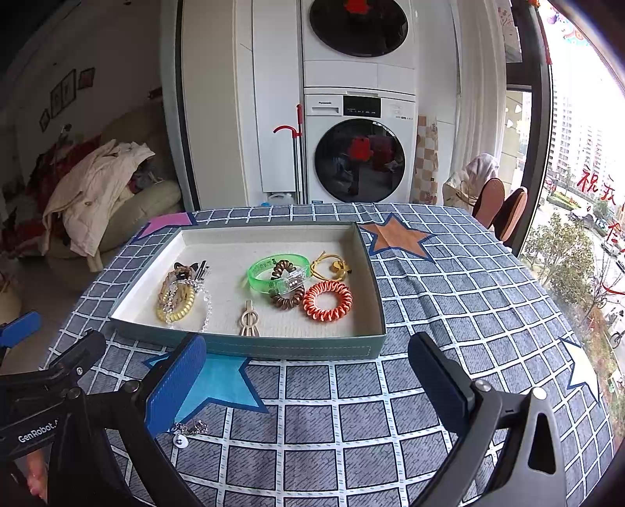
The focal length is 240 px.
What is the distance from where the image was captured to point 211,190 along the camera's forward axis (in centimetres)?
106.3

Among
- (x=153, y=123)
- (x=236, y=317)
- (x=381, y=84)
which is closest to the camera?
(x=236, y=317)

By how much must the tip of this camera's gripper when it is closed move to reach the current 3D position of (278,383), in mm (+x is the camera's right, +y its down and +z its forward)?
(-25, 65, 60)

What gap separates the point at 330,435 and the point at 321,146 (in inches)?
49.88

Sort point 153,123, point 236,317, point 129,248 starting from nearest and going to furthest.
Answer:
point 236,317
point 129,248
point 153,123

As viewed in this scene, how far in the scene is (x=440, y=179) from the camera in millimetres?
1303

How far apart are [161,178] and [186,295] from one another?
1155mm

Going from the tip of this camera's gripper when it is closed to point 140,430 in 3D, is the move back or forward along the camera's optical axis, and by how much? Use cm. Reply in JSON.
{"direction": "back", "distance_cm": 8.9}

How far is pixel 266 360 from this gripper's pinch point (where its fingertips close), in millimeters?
103

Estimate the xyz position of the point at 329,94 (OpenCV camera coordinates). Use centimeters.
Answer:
(12.1, -87.5, 99.0)

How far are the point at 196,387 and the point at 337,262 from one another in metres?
0.226

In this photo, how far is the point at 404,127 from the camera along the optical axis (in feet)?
3.449

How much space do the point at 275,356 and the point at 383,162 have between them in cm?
125.0

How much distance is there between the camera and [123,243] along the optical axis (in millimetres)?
827

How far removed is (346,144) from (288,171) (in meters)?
0.364

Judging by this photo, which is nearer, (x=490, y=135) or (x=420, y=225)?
(x=420, y=225)

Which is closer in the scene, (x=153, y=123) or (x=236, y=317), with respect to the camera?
(x=236, y=317)

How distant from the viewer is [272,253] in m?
0.348

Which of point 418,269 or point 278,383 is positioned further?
point 418,269

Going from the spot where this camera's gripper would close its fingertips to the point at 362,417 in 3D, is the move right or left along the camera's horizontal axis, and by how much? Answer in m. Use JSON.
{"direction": "right", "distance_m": 0.044}

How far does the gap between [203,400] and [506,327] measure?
1.112 ft

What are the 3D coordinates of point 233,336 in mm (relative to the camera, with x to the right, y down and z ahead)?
(-60, 59, 189)

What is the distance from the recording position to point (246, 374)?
197 millimetres

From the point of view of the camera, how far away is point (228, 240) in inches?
14.74

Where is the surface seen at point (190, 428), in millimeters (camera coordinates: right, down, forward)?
(-96, 134, 148)

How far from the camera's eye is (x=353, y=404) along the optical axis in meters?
0.171

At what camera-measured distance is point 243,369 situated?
0.201m
